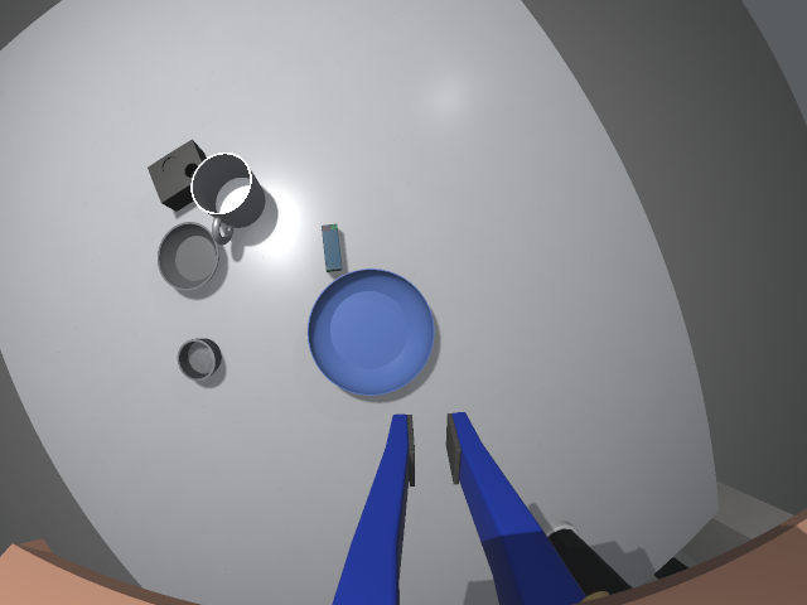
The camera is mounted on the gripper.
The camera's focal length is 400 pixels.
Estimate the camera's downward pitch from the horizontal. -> 81°
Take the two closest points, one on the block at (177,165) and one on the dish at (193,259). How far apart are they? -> 0.03 meters
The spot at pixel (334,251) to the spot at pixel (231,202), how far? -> 0.16 meters
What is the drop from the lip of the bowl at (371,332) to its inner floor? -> 0.04 meters
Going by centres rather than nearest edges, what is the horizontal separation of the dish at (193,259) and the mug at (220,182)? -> 0.10 meters
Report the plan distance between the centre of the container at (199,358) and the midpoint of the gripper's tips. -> 0.21 meters
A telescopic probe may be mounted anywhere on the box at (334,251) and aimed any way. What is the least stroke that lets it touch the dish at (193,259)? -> 0.13 meters
